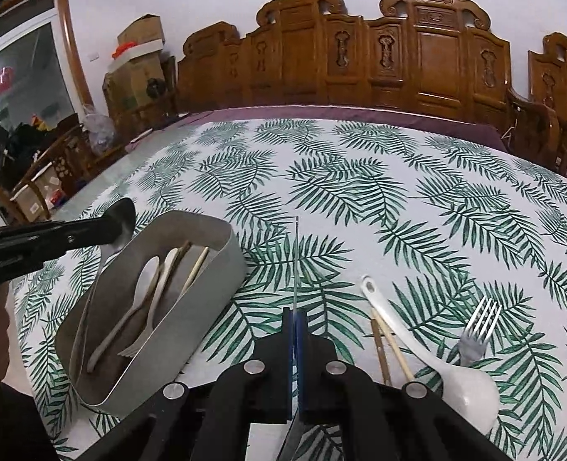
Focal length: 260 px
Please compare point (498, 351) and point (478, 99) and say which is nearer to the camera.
The closer one is point (498, 351).
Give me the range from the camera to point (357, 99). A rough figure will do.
I'd estimate 109 cm.
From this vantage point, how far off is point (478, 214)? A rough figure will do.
About 26 cm.
